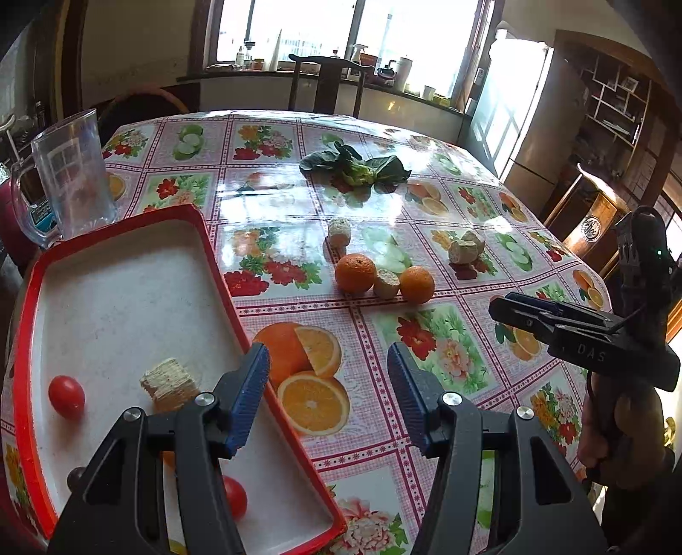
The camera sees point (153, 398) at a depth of 11 cm.
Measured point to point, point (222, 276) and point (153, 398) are 10 cm apart.
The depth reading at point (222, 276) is 18 cm.
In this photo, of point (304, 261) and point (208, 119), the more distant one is point (208, 119).
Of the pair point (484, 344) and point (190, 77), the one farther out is point (190, 77).
